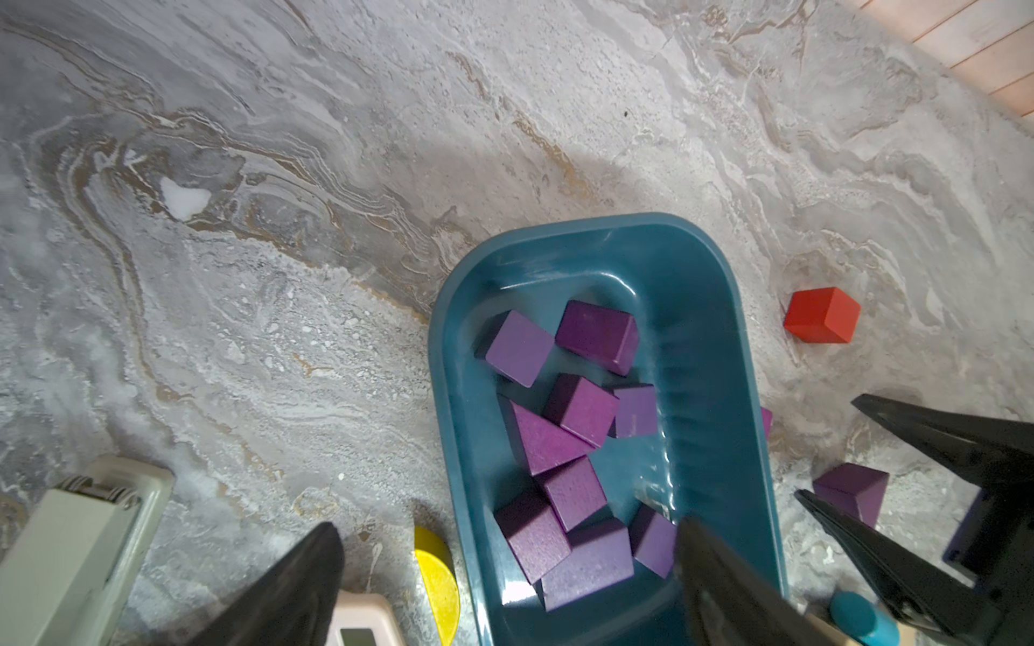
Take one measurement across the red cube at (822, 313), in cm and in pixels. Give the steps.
Real size ≈ 3.9 cm
Edges: (822, 288), (822, 343)
Size in pixels = 343 - 288 = 55 px
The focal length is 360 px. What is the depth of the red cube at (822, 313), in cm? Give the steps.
Depth = focal length · real size / size in pixels = 360 · 3.9 / 55 = 25.5 cm
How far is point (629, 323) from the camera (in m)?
0.217
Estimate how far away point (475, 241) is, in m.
0.219
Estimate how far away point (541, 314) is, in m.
0.230
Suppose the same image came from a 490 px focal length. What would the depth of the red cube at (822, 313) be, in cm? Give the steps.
Depth = focal length · real size / size in pixels = 490 · 3.9 / 55 = 34.7 cm
